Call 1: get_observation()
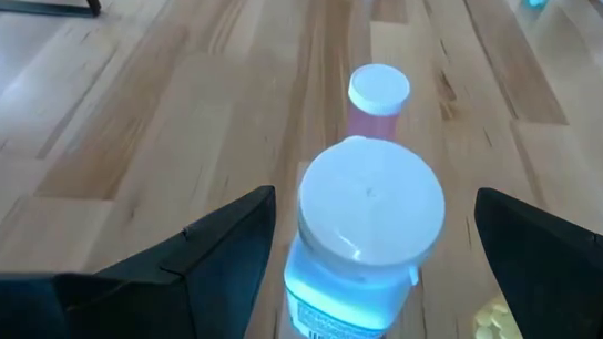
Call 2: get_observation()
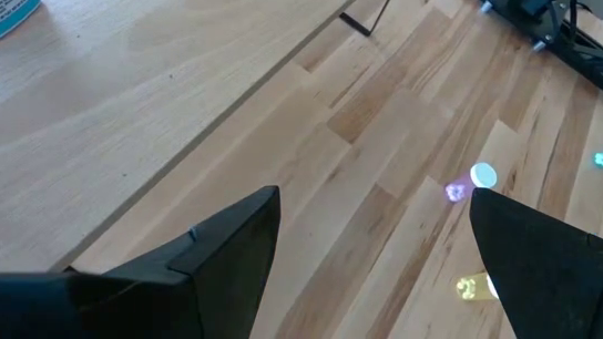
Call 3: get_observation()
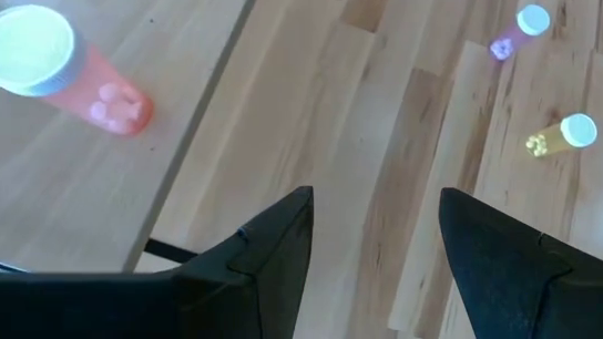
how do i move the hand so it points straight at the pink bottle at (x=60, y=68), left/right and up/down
left: 9.5 centimetres / up: 4.0 centimetres
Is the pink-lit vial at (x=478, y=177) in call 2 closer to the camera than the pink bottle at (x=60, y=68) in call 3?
nope
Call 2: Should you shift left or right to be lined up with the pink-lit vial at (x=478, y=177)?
right
